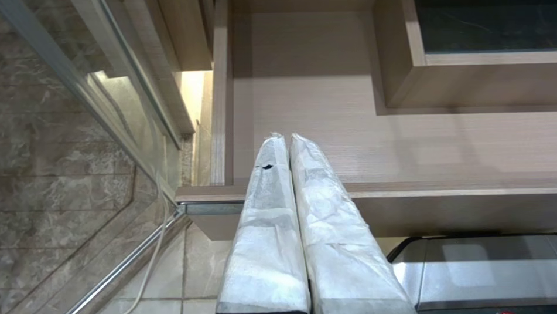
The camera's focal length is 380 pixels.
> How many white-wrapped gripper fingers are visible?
There are two white-wrapped gripper fingers.
> Which is at a greater distance from the camera, pixel (x=61, y=303) or pixel (x=183, y=0)? Tell me briefly.
pixel (x=61, y=303)
> How far into the scene is the drawer @ (x=405, y=144), counting from the camera? Tell me briefly.
57 centimeters, roughly.
> depth from camera for pixel (x=500, y=145)
Tell me briefly.
Looks like 58 centimeters.
> How far is the drawer @ (x=405, y=144) away from pixel (x=429, y=7)? Tell me briefly.
About 30 centimeters apart.
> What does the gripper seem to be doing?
Reaching toward a wooden drawer or shelf
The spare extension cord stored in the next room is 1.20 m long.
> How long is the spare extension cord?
The spare extension cord is 1.20 m long.
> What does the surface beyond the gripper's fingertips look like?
Light brown wood-grain panel
